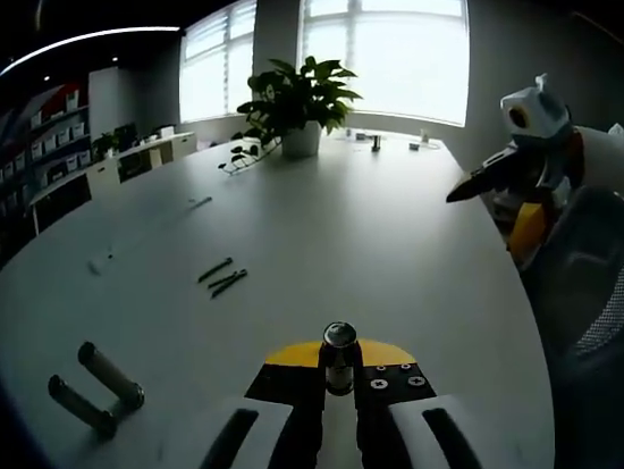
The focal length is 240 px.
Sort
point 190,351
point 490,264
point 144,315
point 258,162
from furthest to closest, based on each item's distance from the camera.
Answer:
1. point 258,162
2. point 490,264
3. point 144,315
4. point 190,351

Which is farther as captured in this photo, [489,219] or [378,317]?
[489,219]

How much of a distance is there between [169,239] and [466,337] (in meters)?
0.420

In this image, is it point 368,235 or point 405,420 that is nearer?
point 405,420

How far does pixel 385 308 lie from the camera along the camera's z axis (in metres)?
0.218

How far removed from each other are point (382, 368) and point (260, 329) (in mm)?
146

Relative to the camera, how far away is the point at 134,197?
21.48 inches

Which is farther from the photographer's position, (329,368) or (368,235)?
(368,235)

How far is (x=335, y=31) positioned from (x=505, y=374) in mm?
2918

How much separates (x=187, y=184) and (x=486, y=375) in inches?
28.00

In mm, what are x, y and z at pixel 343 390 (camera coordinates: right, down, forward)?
(16, 90, 117)

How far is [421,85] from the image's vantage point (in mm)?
1854

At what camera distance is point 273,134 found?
68.2 cm

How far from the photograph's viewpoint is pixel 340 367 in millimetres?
100

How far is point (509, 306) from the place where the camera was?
19.5 centimetres

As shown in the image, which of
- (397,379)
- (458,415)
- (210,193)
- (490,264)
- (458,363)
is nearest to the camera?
(458,415)

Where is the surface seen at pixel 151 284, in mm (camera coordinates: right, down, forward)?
(-203, 61, 248)

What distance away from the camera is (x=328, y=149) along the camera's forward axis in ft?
3.084

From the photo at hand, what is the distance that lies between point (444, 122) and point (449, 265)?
2.269 metres

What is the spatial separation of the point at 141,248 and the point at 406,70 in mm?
2534

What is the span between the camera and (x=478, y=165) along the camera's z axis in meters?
1.884

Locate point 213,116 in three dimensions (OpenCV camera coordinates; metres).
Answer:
(-1.534, -1.784, 3.143)

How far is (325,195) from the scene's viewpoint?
1.564 feet
